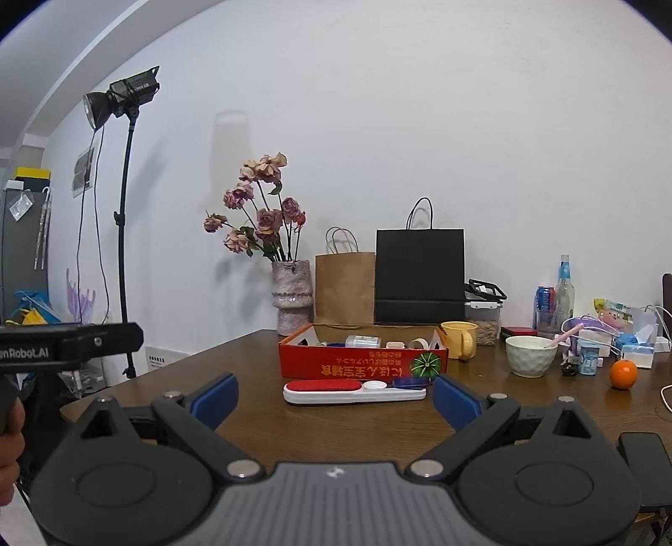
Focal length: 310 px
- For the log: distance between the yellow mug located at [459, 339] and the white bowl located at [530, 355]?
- around 7.8 in
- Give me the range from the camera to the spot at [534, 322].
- around 32.7 in
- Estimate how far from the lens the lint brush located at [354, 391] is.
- around 19.3 in
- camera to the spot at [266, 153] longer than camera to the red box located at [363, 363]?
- yes
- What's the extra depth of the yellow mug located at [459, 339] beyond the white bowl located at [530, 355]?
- around 6.9 in
